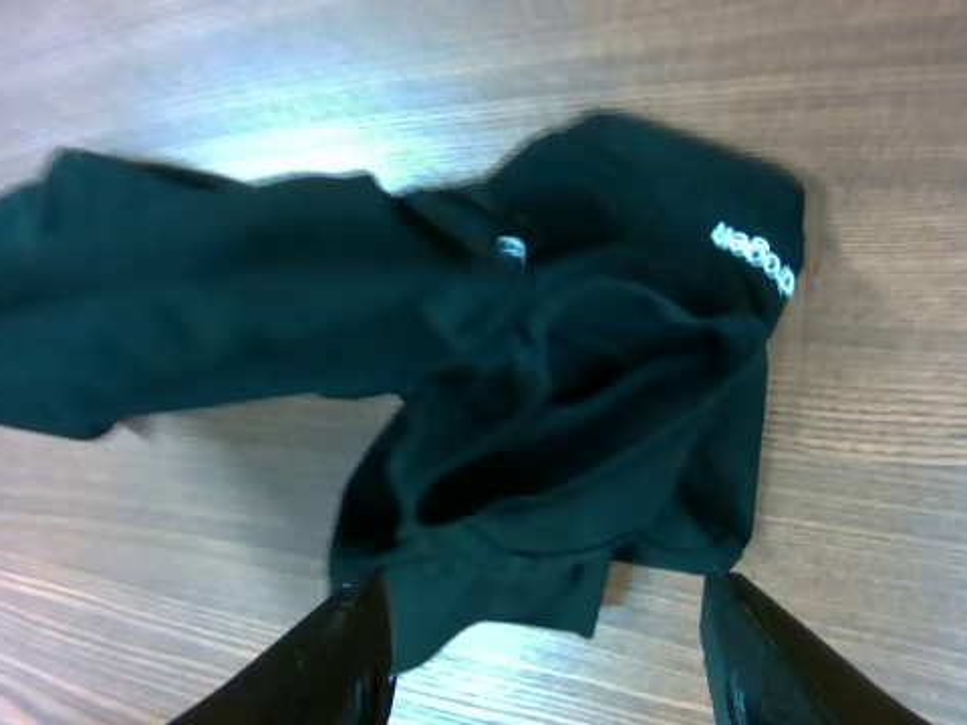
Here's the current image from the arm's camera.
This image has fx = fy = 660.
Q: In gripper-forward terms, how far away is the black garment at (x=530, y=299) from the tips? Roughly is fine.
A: Approx. 19 centimeters.
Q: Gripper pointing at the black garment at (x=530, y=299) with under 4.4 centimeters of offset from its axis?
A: Yep.
